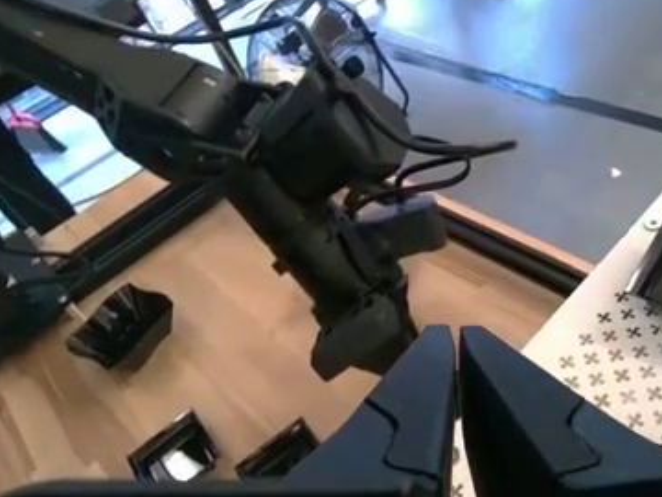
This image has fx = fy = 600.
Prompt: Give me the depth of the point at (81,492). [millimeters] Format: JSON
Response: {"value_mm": 37}

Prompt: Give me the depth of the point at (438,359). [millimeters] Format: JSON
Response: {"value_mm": 87}

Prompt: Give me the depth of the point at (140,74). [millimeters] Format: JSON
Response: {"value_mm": 377}

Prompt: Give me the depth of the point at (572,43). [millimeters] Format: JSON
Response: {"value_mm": 2428}

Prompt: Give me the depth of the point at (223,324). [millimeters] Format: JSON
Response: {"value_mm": 603}

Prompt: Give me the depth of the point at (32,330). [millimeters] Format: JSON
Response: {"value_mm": 674}

